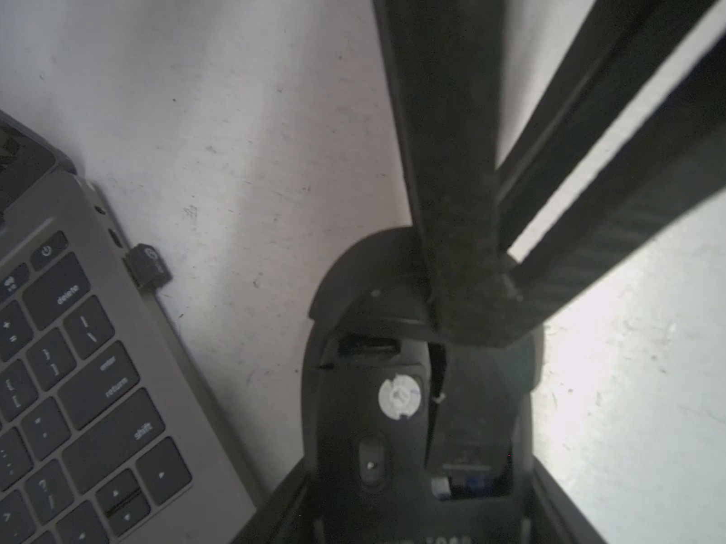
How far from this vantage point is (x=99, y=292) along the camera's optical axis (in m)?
0.124

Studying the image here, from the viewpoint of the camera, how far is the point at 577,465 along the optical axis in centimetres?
9.0

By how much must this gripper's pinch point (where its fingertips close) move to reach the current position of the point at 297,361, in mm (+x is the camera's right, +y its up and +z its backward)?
(-32, 23, -18)

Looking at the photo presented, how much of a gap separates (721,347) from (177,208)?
195 mm

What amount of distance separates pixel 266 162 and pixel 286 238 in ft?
0.095

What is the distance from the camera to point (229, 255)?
0.121m

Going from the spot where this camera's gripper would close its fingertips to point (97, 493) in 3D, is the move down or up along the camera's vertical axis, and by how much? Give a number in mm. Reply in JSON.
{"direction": "down", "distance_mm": 23}

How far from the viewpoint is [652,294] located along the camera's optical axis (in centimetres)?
9.0

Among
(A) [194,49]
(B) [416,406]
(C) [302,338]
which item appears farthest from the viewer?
(A) [194,49]

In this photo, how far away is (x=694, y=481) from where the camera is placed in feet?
0.271

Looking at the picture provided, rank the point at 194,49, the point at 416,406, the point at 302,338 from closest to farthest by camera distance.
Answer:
the point at 416,406 < the point at 302,338 < the point at 194,49

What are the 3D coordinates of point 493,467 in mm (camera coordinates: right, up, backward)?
(35, -49, -76)

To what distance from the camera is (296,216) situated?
11.6 centimetres

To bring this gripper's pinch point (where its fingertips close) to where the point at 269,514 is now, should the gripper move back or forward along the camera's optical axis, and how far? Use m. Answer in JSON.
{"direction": "back", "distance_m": 0.031}

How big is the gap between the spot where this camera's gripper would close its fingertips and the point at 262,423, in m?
0.049

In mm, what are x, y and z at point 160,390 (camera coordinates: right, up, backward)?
(-72, -40, -116)

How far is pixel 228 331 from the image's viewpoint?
4.67 inches

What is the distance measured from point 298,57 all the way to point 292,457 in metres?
0.139

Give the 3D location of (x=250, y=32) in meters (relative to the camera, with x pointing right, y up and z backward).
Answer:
(-0.043, 0.088, -0.127)

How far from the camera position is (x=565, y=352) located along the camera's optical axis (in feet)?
0.307

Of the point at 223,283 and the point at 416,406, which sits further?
the point at 223,283

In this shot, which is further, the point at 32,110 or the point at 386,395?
the point at 32,110

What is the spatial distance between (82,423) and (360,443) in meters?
0.112

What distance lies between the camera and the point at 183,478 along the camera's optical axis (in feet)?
0.366

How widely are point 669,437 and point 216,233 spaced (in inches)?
6.62

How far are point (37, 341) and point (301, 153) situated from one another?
124 mm

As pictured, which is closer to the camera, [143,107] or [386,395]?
[386,395]
